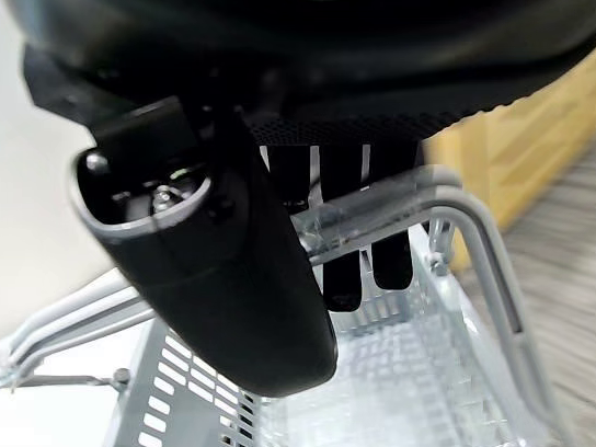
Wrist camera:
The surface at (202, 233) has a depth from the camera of fifty-two millimetres.
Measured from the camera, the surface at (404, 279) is one hundred twenty-six millimetres away.
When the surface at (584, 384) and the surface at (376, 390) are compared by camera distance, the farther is the surface at (584, 384).
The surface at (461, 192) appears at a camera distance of ninety-nine millimetres.
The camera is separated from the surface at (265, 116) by sixty-four millimetres.
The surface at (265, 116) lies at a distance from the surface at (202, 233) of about twenty-six millimetres.
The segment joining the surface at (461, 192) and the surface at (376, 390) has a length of two hundred ninety-nine millimetres.
